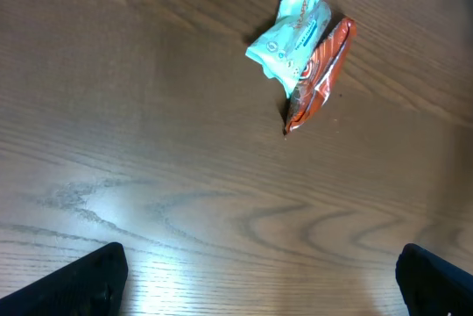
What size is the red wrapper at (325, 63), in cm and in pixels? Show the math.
Actual size ≈ 15.2 cm
Edge pixels: (294, 129), (347, 18)
Apparent size = √((347 - 294)² + (129 - 18)²) = 123 px
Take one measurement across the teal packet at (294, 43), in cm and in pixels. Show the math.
Actual size ≈ 6.0 cm
Edge pixels: (268, 30), (312, 53)
Apparent size = √((312 - 268)² + (53 - 30)²) = 50 px
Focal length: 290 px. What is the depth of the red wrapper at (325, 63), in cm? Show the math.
Distance = focal length · actual size / apparent size = 290 · 15.2 / 123 = 35.8 cm
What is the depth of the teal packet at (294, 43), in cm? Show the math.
Distance = focal length · actual size / apparent size = 290 · 6.0 / 50 = 34.8 cm
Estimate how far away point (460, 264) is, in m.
0.56
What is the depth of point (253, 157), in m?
0.38
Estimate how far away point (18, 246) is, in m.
0.30
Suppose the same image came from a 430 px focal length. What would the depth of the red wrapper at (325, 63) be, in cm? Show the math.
Distance = focal length · actual size / apparent size = 430 · 15.2 / 123 = 53.1 cm
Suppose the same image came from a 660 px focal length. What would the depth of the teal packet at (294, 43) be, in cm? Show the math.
Distance = focal length · actual size / apparent size = 660 · 6.0 / 50 = 79.2 cm
